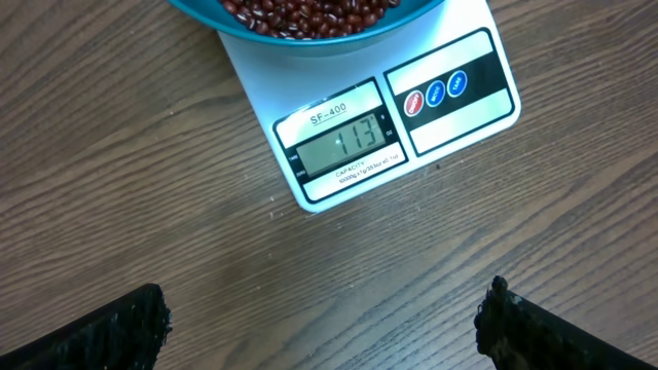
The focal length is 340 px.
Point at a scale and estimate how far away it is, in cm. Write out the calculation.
Position in the image: (366, 112)
Edge pixels: (262, 126), (494, 23)
Size in pixels = sqrt((494 - 262)**2 + (126 - 23)**2) = 254 px
Actual size ~ 15.2 cm
Distance = focal length * actual size / size in pixels = 340 * 15.2 / 254 = 20.3 cm
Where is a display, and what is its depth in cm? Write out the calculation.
Position in the image: (341, 144)
Edge pixels: (302, 162), (379, 127)
Size in pixels = sqrt((379 - 302)**2 + (162 - 127)**2) = 85 px
Actual size ~ 5.2 cm
Distance = focal length * actual size / size in pixels = 340 * 5.2 / 85 = 20.8 cm
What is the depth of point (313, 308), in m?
0.229
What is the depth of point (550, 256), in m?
0.227
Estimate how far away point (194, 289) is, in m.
0.228
